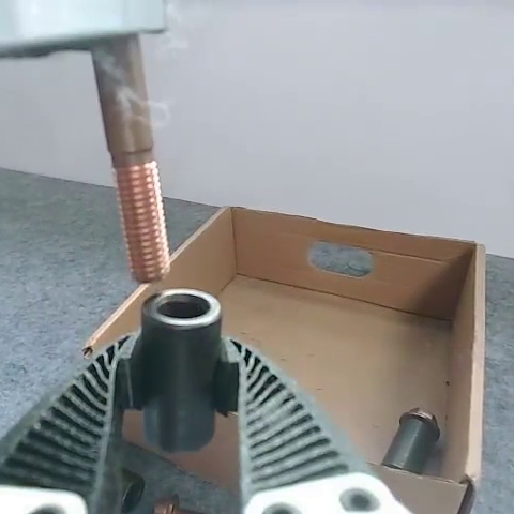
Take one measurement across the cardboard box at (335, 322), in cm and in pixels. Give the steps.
Actual size ≈ 19.4 cm
Edges: (184, 245), (482, 397)
Apparent size = √((482 − 184)² + (397 − 245)²) = 335 px
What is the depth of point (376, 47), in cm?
38.5
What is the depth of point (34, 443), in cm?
8.4
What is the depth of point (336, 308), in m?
0.365
